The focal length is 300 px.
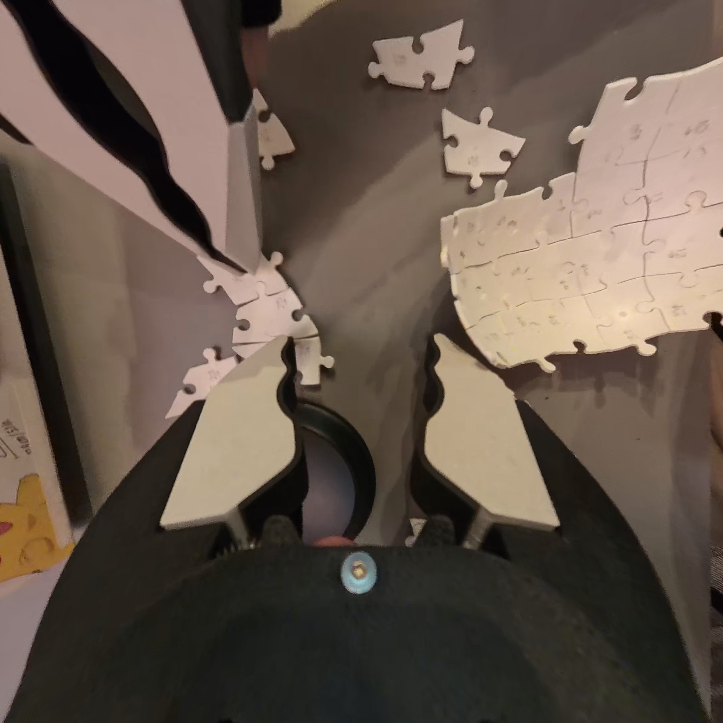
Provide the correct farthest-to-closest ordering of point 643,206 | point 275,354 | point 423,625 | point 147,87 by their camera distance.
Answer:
point 643,206, point 275,354, point 147,87, point 423,625

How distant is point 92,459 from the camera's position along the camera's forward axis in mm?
151

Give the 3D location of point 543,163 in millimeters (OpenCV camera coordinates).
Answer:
(87, -95, 146)

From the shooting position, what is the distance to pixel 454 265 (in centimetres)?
10.9

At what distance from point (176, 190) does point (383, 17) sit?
0.127 metres

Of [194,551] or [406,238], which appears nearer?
[194,551]

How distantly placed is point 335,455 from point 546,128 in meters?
0.184

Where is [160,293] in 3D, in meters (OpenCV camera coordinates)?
(-0.096, -0.033, 0.144)

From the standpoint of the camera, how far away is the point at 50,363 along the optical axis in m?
0.145

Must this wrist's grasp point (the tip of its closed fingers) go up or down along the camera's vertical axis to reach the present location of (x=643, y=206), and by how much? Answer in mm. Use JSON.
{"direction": "up", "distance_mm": 57}

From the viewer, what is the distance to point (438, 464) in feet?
0.232

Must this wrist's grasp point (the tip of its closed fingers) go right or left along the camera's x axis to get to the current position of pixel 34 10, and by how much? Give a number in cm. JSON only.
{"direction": "left", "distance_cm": 6.7}

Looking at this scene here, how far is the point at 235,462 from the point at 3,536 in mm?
127

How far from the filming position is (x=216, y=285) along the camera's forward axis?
143 mm

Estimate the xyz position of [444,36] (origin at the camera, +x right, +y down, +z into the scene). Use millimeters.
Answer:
(37, -145, 136)

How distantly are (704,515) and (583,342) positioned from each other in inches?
5.16

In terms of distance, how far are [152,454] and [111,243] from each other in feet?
0.401

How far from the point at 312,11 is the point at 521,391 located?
0.201m

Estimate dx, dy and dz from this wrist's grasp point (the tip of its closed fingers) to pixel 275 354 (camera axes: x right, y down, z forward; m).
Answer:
(-0.032, 0.008, -0.032)

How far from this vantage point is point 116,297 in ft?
0.471

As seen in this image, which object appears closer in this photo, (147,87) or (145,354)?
(147,87)

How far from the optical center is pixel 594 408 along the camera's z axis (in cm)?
16.0

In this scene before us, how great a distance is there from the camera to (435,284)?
150 mm

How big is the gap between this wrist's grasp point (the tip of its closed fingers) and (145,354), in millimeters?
105

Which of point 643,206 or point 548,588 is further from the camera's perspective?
point 643,206

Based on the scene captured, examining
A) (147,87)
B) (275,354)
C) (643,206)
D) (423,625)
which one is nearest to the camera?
(423,625)

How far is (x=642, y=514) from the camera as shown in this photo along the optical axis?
167 mm
